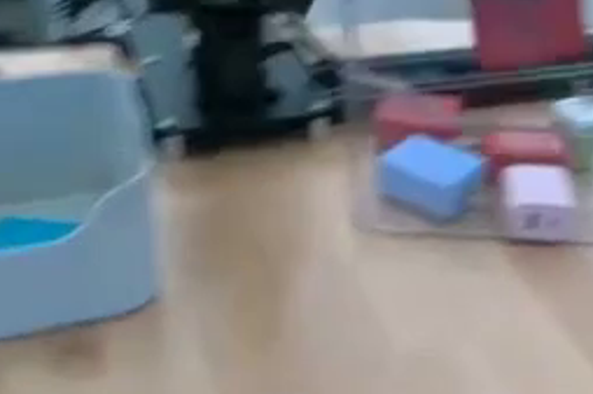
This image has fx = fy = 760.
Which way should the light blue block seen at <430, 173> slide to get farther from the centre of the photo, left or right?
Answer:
right
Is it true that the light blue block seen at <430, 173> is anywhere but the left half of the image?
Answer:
yes
